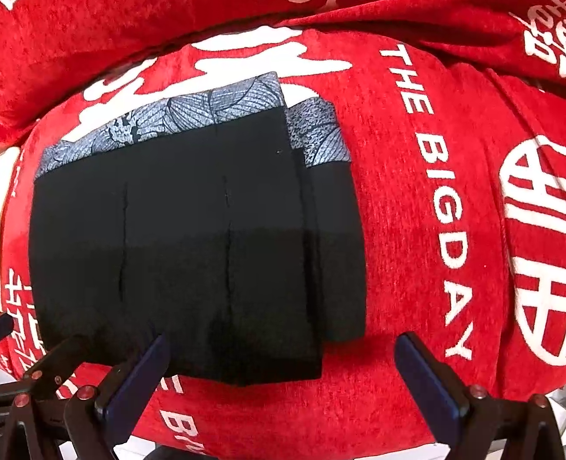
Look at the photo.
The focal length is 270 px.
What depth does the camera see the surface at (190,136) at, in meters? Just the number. 0.151
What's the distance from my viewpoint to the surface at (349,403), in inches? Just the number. 7.1
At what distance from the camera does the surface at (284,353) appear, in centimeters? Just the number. 12.0
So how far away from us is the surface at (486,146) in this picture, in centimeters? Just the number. 21.9
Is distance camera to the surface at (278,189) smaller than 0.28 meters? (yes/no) Yes.
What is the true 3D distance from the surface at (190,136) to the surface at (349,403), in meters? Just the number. 0.230
